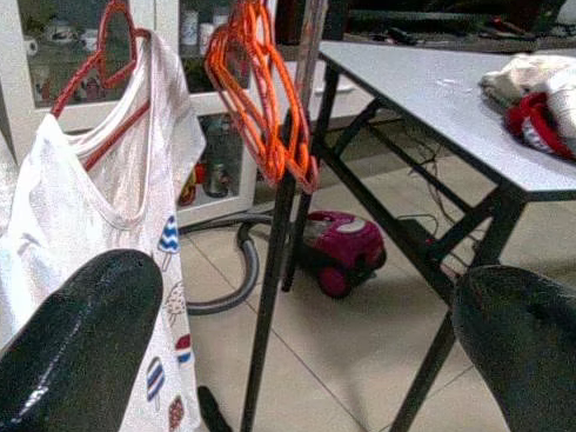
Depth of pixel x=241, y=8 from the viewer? 17.4 in
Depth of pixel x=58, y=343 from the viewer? 2.5 in
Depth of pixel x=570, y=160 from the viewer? 25.9 in
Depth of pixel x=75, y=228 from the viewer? 14.7 in
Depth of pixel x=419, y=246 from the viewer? 32.3 in
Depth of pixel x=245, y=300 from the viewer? 49.3 in
